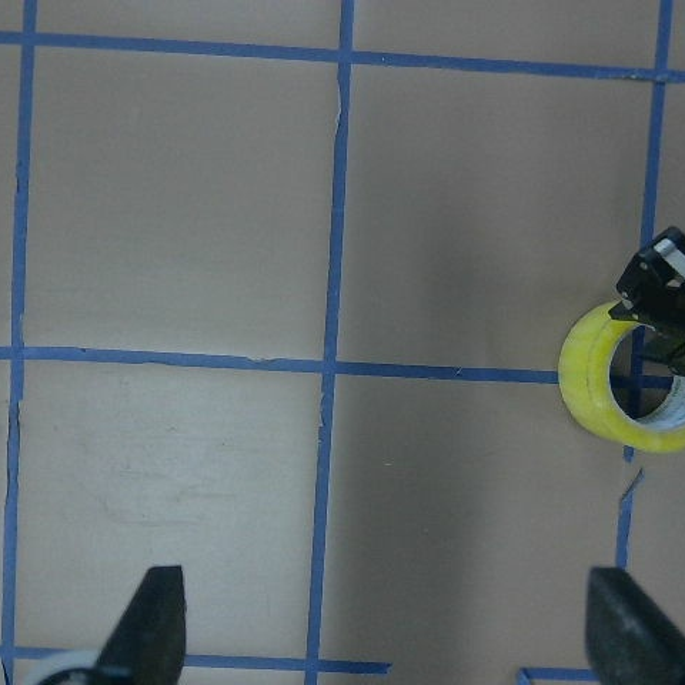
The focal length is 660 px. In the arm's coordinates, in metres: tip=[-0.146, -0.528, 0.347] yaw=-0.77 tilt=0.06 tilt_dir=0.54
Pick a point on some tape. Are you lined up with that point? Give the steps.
Tape: pixel (682, 420)
Spot straight below the gripper: (339, 395)
Error right in the picture ≈ 0.250 m
Error up in the picture ≈ -0.017 m
Picture right, in the arm's axes = (cos(yaw), sin(yaw)) = (cos(-0.77), sin(-0.77)) = (0.718, -0.696)
Picture up, in the arm's axes = (-sin(yaw), cos(yaw)) = (0.696, 0.718)
Move = error right × picture right + error up × picture up = 0.250 × (0.718, -0.696) + (-0.017) × (0.696, 0.718) = (0.168, -0.186) m
New position = tip + move = (-0.146, -0.528) + (0.168, -0.186) = (0.022, -0.714) m
Distance to move = √(0.168² + (-0.186)²) = 0.251 m
Lined up (within 0.02 m)? 0.251 ≥ 0.02, so no
